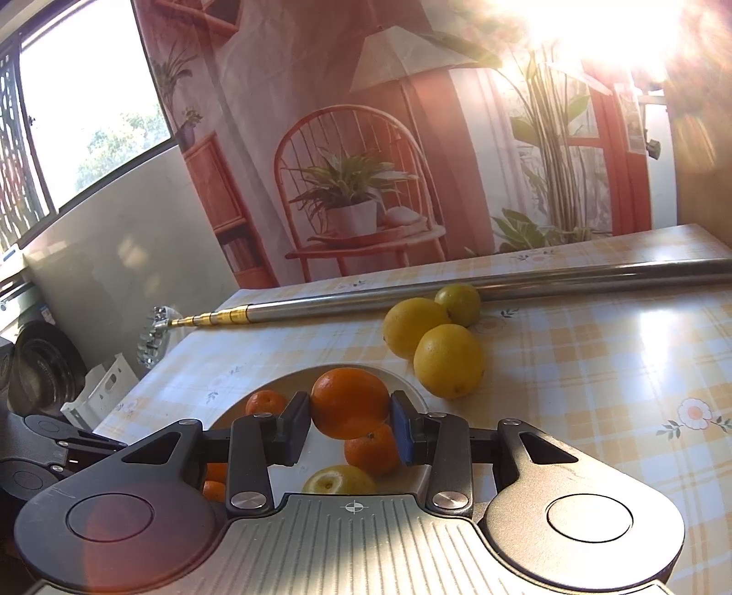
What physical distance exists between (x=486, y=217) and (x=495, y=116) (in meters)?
0.229

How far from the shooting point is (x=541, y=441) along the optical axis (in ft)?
0.255

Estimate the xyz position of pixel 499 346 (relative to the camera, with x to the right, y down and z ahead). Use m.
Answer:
(0.134, 0.024, 0.288)

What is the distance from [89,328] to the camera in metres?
1.176

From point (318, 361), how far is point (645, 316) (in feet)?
1.129

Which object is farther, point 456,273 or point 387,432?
point 456,273

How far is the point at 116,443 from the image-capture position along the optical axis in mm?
201

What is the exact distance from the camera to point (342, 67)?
1.985ft

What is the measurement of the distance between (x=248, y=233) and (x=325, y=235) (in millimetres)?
265

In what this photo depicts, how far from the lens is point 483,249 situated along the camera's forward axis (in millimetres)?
738

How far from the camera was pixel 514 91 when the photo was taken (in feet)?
1.645

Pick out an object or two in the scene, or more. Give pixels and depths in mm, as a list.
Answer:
- larger orange (350,403): 139 mm

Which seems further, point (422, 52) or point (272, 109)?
point (272, 109)

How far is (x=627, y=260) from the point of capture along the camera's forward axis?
31.8 centimetres

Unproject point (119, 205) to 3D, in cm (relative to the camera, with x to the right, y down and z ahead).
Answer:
(-92.7, -45.9, 108.1)

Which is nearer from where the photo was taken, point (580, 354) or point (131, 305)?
point (580, 354)

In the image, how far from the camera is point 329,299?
43.7 centimetres

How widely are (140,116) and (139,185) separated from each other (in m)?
0.386
